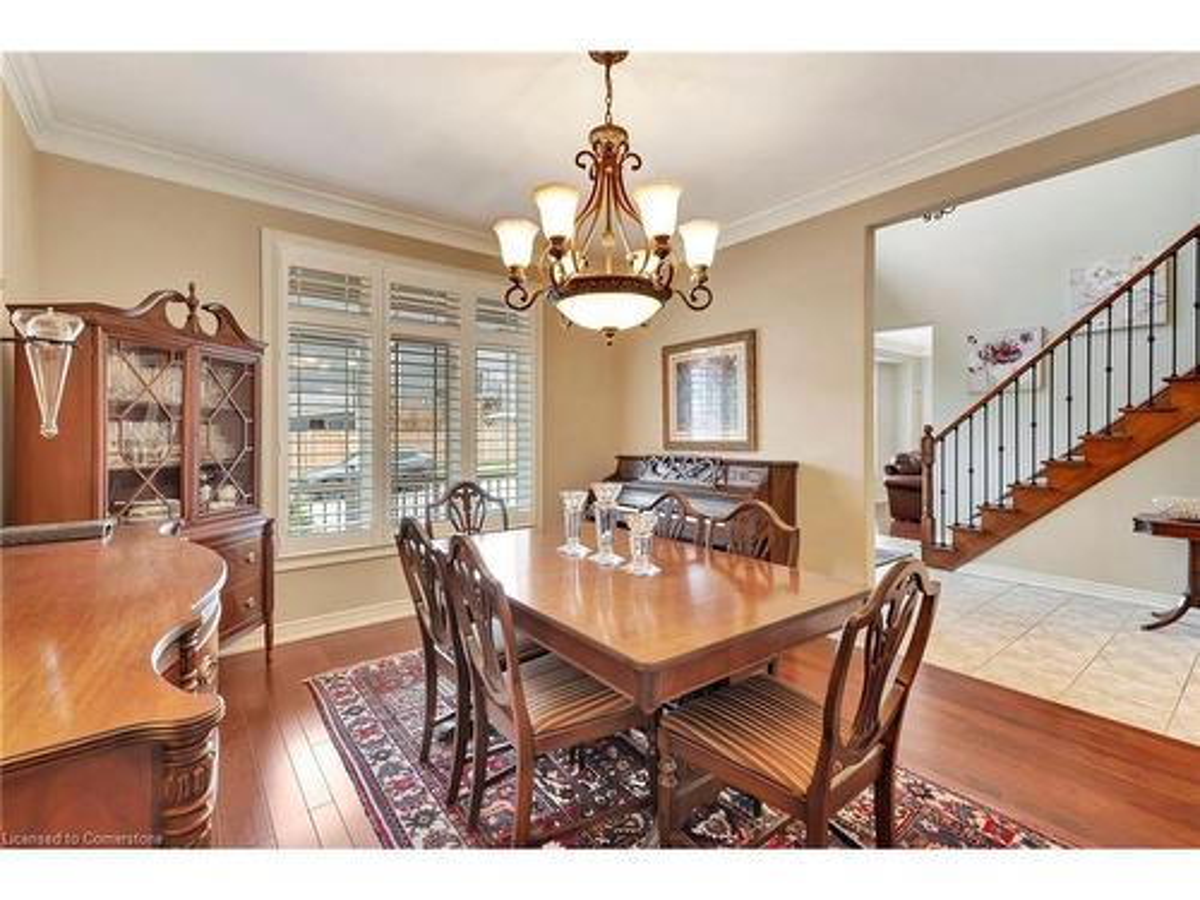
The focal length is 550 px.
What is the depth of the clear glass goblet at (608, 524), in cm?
224.8
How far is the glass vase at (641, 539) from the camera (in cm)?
200.8
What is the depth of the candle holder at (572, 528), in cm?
238.5
